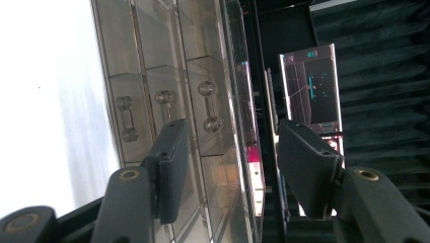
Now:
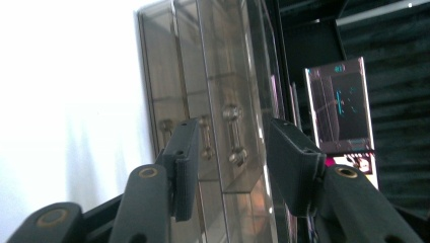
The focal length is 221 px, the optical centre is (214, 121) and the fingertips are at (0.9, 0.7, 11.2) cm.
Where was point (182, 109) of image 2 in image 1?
[141, 86]
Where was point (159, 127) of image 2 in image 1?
[117, 104]
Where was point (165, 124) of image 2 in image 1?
[123, 101]
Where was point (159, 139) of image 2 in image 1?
[118, 117]
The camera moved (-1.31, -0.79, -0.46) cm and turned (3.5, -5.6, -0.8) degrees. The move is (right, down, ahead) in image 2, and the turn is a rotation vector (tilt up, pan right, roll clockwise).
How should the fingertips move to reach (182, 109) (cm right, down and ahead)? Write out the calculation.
In image 1: (141, 86)
Lens distortion: small
Without the rotation = (141, 86) rotated by (-3.5, 5.6, 0.8) degrees = (165, 100)
Parallax in x = 165 − 182 = -17 px
Pixels from centre = 165 − 214 = -49 px
Depth = (focal length × move right − pixels from centre × move ahead) / parallax = (221 × (-1.31) − (-49) × (-0.46)) / (-17) = (-289.51 − 22.54) / (-17) = -312.05 / (-17) = 18.4 cm
Right of the camera = (x − centre x) × depth / focal length = (182 − 214) × 18.4 / 221 = -2.7 cm
Down from the camera = (y − centre y) × depth / focal length = (109 − 121) × 18.4 / 221 = -1.0 cm
From the fingertips = (right, down, depth) − fingertips = (-2.7, -1.0, 18.4) − (0.9, 0.7, 11.2) = (-3.6, -1.7, 7.2) cm
If I closed now, would that point be between the fingertips? no
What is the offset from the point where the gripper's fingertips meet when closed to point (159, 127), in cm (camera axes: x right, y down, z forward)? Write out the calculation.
In image 1: (117, 104)
Lens distortion: small
Without the rotation = (117, 104) rotated by (-3.5, 5.6, 0.8) degrees = (142, 117)
Parallax in x = 142 − 159 = -17 px
Pixels from centre = 142 − 214 = -72 px
Depth = (focal length × move right − pixels from centre × move ahead) / parallax = (221 × (-1.31) − (-72) × (-0.46)) / (-17) = (-289.51 − 33.12) / (-17) = -322.63 / (-17) = 19.0 cm
Right of the camera = (x − centre x) × depth / focal length = (159 − 214) × 19.0 / 221 = -4.7 cm
Down from the camera = (y − centre y) × depth / focal length = (127 − 121) × 19.0 / 221 = 0.5 cm
From the fingertips = (right, down, depth) − fingertips = (-4.7, 0.5, 19.0) − (0.9, 0.7, 11.2) = (-5.6, -0.2, 7.8) cm
If I closed now, would that point be between the fingertips? no
